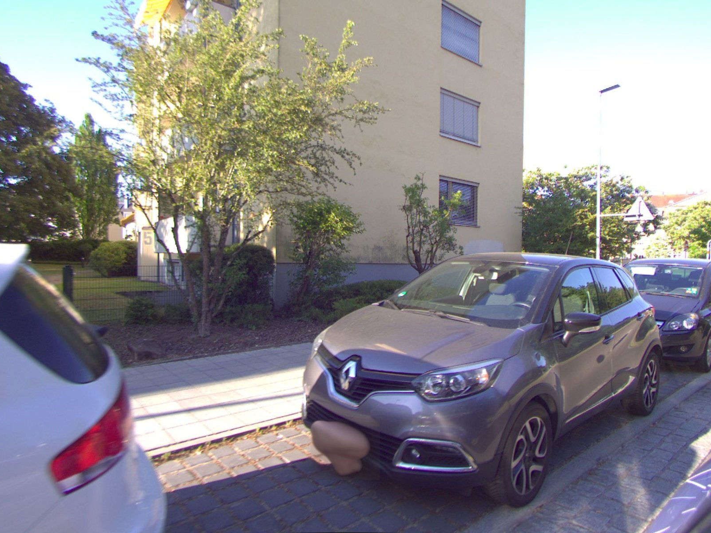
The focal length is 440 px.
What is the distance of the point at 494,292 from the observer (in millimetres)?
4779

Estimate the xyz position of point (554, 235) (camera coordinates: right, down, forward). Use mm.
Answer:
(7268, -1080, 16227)

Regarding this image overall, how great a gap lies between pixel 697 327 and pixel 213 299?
23.5ft

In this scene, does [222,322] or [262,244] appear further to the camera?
[262,244]

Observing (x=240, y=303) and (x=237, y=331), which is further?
(x=240, y=303)

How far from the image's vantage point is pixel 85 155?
610 cm

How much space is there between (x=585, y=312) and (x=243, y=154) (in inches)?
187

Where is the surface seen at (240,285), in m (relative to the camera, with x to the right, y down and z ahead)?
(-2.22, 0.35, 8.47)

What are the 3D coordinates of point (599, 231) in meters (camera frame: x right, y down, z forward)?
(8.27, -1.15, 15.13)

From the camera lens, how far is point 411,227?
13.4m

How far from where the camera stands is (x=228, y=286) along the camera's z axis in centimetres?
704

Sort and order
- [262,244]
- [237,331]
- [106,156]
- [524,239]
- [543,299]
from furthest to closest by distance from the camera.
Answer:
[524,239], [262,244], [237,331], [106,156], [543,299]

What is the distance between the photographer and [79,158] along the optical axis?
6833mm

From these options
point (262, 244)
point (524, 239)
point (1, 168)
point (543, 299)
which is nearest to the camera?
point (543, 299)

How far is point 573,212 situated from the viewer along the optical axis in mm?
15525

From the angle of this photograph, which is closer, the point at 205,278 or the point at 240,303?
the point at 205,278

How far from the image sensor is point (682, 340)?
614cm

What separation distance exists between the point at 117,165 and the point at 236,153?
2144 mm

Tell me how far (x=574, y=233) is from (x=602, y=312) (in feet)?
44.1

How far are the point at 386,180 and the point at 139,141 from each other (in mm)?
7928

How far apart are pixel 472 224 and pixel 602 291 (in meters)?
11.7

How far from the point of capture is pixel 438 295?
3750 mm

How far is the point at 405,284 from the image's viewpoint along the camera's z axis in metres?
4.18
